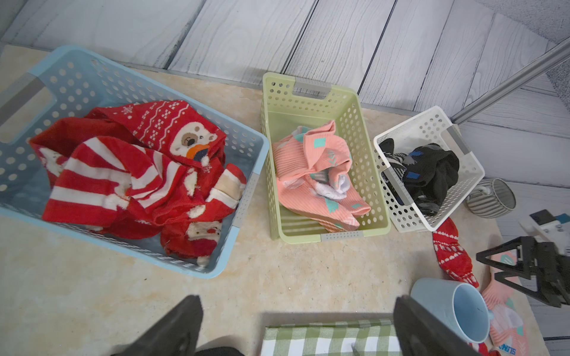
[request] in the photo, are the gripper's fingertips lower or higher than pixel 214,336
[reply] The gripper's fingertips are higher in the photo.
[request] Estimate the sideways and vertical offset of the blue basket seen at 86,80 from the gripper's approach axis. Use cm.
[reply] The gripper should go 30.4cm to the left and 8.8cm up.
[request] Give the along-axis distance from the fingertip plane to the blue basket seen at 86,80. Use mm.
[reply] About 269mm along the axis.
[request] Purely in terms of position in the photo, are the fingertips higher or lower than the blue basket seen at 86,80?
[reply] In the photo, the fingertips appear lower than the blue basket seen at 86,80.
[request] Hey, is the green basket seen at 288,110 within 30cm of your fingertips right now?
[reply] No
